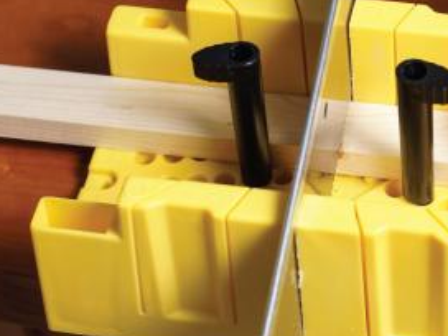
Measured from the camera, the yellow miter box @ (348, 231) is 1125 mm away.
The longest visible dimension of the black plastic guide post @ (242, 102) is 85 mm.
